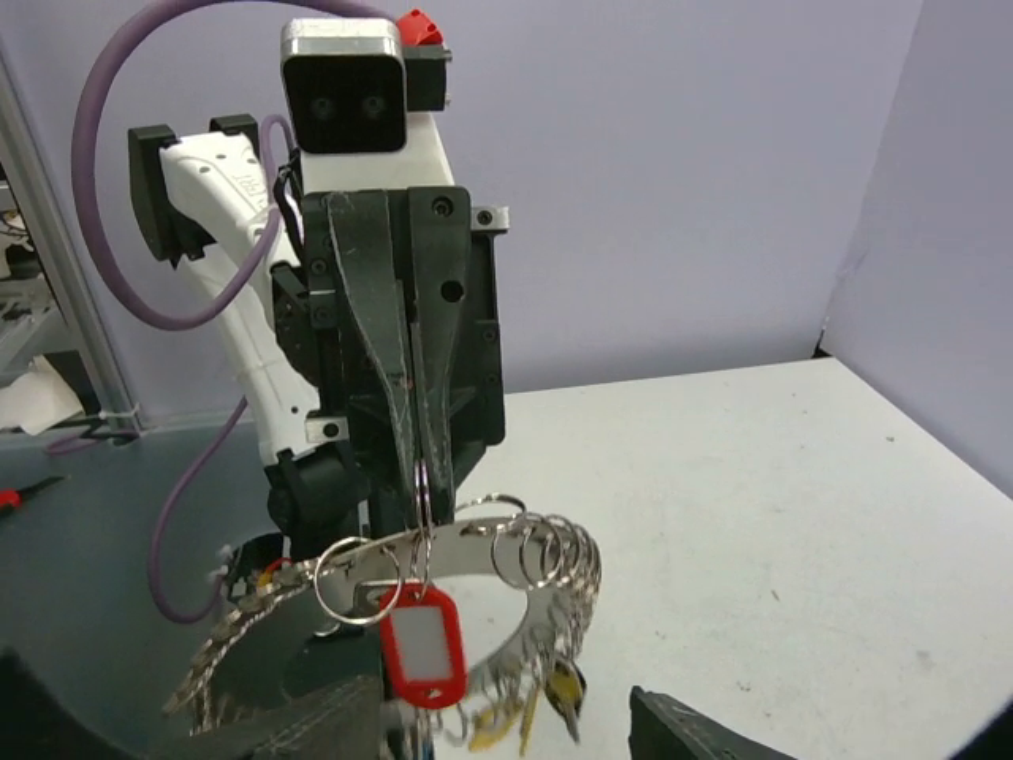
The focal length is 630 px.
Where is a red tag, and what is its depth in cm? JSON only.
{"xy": [420, 634], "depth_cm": 15.2}
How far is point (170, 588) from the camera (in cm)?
59.6
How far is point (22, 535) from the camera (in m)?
0.66
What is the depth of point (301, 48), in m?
0.19
